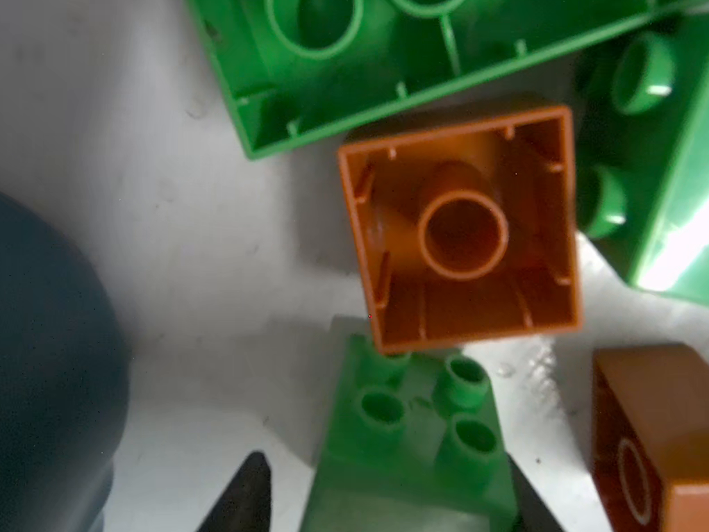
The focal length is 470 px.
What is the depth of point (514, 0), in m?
0.073
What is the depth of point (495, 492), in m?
0.072
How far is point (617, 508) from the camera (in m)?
0.092
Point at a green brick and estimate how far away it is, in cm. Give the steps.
Location: (412, 501)
Edge pixels: (316, 473), (512, 525)
Size in pixels = sqrt((512 - 316)**2 + (525 - 473)**2) = 203 px
True size ~ 3.0 cm
Distance from the camera = focal length * true size / size in pixels = 470 * 3.0 / 203 = 6.9 cm
